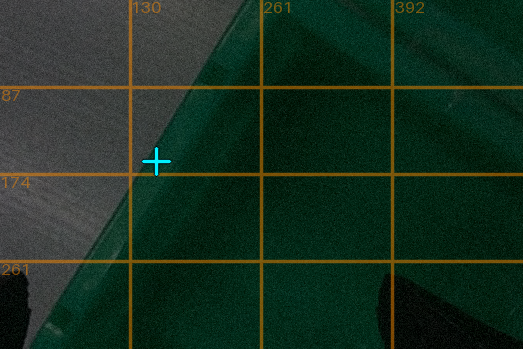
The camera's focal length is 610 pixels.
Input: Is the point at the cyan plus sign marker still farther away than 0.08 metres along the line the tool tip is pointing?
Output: Nope.
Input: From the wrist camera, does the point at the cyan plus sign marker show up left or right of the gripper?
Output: Left.
